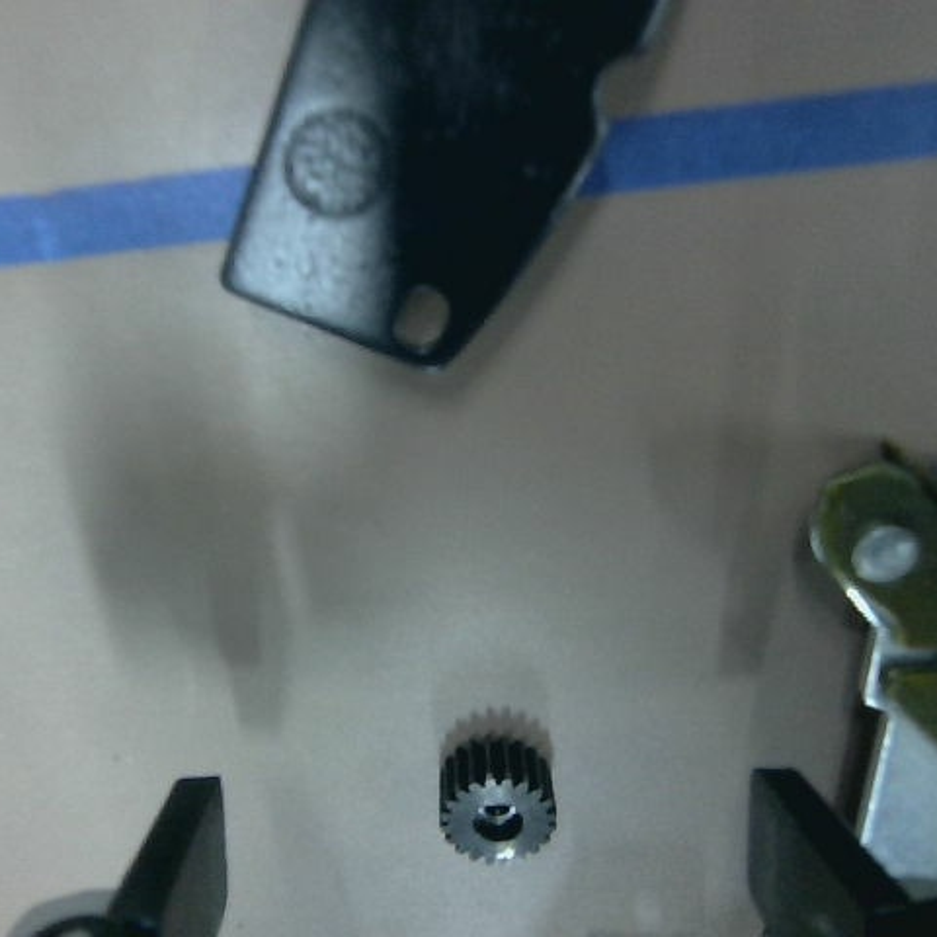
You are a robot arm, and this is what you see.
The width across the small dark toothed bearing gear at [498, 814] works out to 2 cm.
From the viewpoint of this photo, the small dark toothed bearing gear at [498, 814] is 17 cm away.
